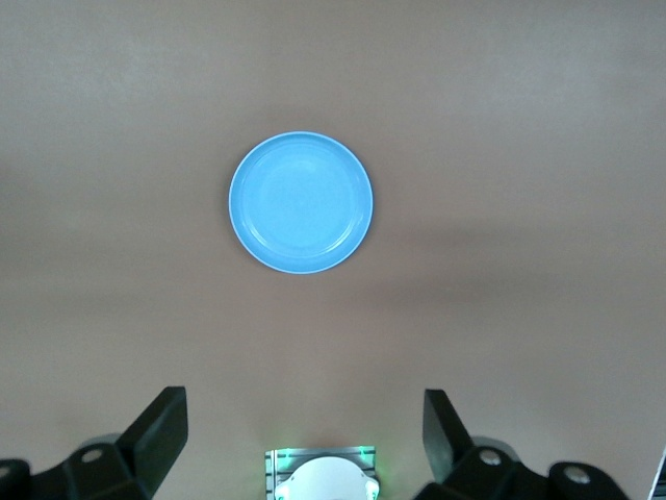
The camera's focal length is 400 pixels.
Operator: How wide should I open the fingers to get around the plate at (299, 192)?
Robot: Approx. 0.20 metres.
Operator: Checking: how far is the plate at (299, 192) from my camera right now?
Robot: Approx. 0.57 metres.
